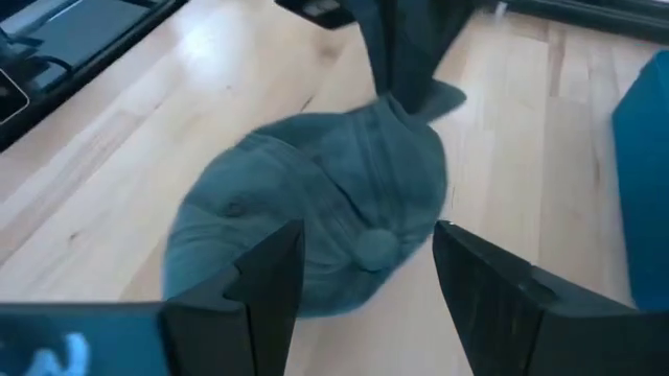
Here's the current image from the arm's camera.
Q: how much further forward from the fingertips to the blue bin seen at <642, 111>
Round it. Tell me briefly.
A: 22cm.
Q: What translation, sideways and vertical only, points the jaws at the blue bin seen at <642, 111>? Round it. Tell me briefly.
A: I'd say 27cm right and 1cm up.
